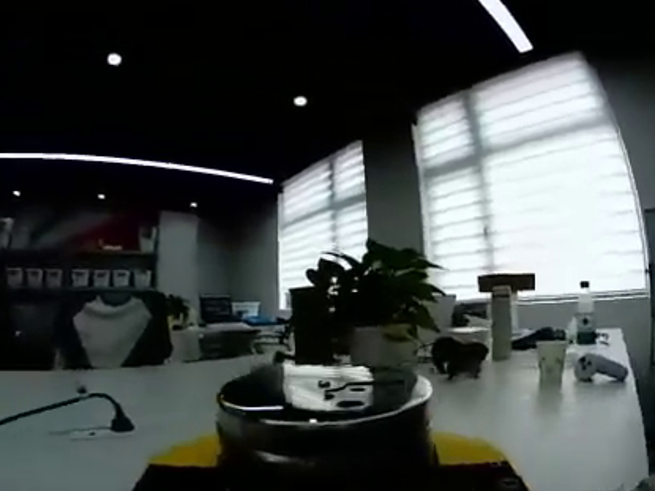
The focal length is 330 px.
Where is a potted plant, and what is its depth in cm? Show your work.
Position in the image: (378, 292)
Opposite edges: (332, 318), (435, 287)
Size in pixels = √((435 - 332)² + (318 - 287)²) = 108 px
True size ≈ 29.8 cm
Depth = focal length · true size / size in pixels = 330 · 29.8 / 108 = 91.1 cm
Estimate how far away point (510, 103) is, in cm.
194.7
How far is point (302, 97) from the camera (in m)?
2.353
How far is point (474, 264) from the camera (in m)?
2.295
